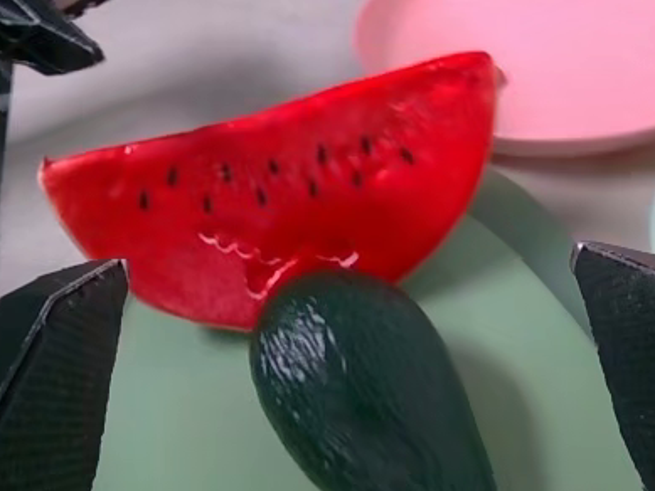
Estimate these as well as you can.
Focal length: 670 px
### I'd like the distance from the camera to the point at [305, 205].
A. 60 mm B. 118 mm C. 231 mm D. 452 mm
C

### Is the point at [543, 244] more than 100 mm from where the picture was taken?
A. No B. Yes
B

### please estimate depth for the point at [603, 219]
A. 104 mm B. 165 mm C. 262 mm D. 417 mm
C

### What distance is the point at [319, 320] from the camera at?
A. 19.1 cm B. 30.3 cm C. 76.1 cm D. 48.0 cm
A

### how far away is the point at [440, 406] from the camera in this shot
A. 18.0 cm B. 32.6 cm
A

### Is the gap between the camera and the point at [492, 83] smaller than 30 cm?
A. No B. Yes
B

